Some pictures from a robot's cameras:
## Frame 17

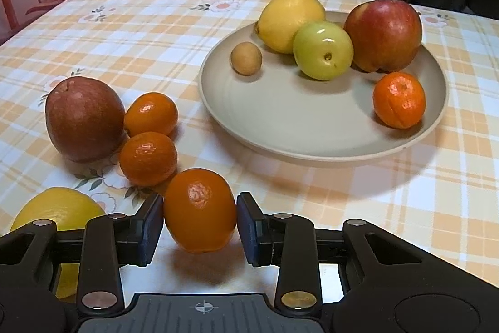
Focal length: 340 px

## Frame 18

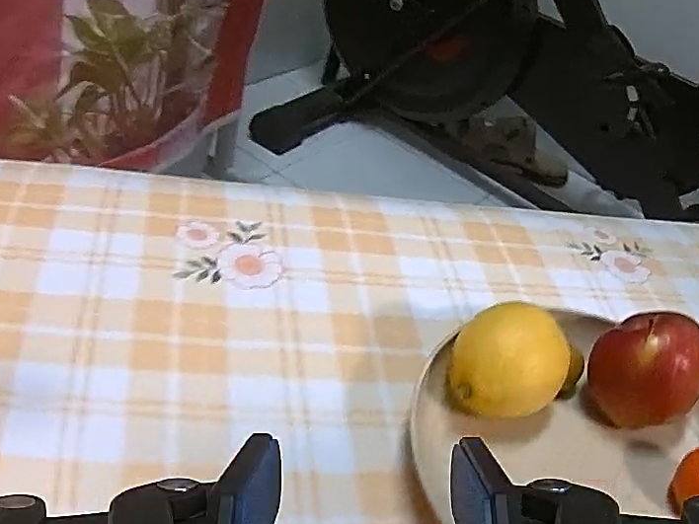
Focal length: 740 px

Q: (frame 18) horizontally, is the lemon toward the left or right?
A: right
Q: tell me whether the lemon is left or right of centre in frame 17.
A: left
